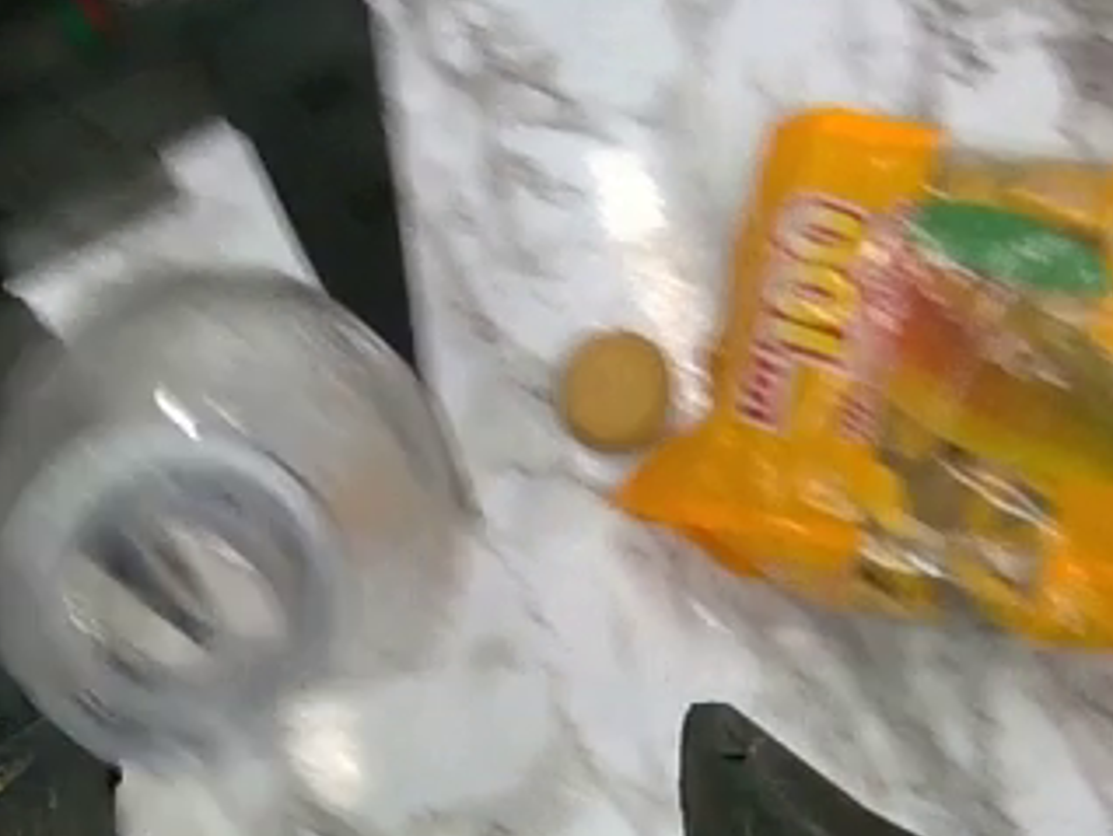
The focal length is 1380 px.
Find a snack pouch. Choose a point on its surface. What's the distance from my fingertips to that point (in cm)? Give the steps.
Where the fingertips would meet: at (394, 738), depth ≈ 14.9 cm
Snack pouch: at (995, 365), depth ≈ 37.0 cm
Ahead = object depth - fingertip depth = 37.0 - 14.9 = 22.1 cm
Right of the fingertips ≈ 15.4 cm
Down from the fingertips ≈ -7.1 cm
Distance = √(ahead² + right² + down²) = √(22.1² + 15.4² + (-7.1)²) = 27.9 cm
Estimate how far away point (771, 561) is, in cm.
39.2
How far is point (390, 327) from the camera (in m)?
0.226
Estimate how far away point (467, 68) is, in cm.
49.8
